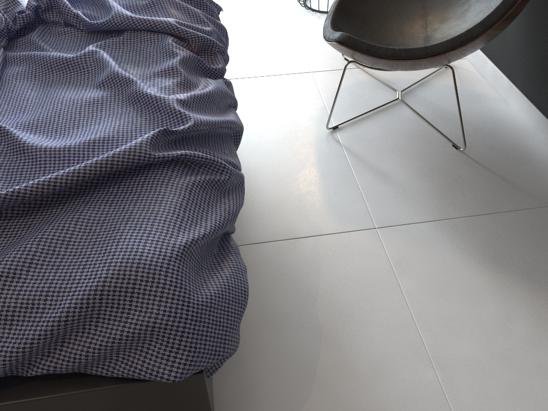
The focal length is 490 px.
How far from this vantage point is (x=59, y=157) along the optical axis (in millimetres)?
1238

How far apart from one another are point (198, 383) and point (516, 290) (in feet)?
3.48

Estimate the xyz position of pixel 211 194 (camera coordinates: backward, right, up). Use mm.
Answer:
(-1238, -158, 27)

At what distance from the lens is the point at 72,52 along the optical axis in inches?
62.8

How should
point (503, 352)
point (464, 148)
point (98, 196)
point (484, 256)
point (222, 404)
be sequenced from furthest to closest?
point (464, 148)
point (484, 256)
point (503, 352)
point (222, 404)
point (98, 196)

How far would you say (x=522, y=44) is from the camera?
6.98 feet

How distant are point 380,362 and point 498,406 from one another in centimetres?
31

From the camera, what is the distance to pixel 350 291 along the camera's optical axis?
159 centimetres

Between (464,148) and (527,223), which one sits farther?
(464,148)

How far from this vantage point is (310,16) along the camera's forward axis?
116 inches

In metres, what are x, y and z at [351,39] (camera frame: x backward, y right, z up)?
(-1.82, 0.29, 0.63)

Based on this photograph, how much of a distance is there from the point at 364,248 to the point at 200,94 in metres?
0.76

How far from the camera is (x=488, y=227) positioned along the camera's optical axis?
177 centimetres

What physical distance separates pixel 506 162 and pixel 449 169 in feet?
0.82

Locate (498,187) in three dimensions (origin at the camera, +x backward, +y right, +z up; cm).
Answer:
(-191, 87, 7)

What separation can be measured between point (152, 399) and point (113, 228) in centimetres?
38

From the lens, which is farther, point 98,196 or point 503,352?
point 503,352

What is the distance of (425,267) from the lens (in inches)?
64.9

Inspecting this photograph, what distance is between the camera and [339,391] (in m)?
1.37

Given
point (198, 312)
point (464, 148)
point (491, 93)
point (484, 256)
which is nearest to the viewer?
point (198, 312)

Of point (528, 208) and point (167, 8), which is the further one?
point (528, 208)

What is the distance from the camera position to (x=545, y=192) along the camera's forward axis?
1.89 m

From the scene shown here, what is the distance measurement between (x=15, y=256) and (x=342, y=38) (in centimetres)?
135
